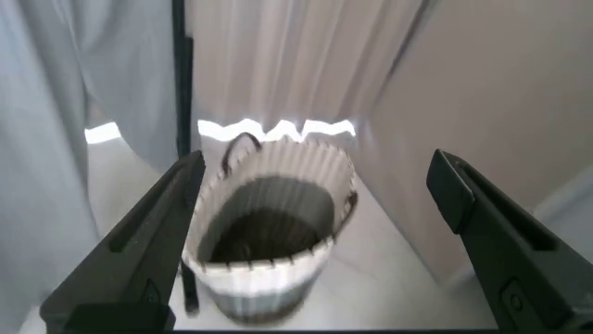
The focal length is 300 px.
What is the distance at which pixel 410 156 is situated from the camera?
1.36m

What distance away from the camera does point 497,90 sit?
1019 millimetres

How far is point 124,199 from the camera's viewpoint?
1.11 meters

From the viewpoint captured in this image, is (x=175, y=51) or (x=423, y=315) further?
(x=423, y=315)

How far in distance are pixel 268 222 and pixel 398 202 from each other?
671 millimetres

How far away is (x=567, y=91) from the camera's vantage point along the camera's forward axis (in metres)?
0.85

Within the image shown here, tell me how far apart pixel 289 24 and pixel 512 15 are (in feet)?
2.64

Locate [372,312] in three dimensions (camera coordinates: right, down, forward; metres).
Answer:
(0.280, 0.519, 1.048)

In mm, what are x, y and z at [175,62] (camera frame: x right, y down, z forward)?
(-215, -188, 542)

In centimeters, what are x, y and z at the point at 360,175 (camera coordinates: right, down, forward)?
(35.5, 5.3, 158.3)

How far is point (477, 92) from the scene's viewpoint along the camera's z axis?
108.2 centimetres

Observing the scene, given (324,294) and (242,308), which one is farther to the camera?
(324,294)

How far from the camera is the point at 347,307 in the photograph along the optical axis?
40.91 inches

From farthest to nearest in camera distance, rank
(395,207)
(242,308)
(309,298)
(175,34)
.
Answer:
(395,207)
(309,298)
(242,308)
(175,34)

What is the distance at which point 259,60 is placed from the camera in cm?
134.1

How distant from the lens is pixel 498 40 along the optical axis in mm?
1017

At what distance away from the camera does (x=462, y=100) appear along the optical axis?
1134 millimetres

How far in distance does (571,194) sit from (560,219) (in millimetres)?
80

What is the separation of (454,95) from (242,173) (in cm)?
89.6

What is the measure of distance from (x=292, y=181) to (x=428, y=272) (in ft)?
2.43

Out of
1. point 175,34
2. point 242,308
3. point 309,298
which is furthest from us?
point 309,298

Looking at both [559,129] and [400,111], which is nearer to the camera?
[559,129]

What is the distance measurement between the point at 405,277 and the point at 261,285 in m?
0.79
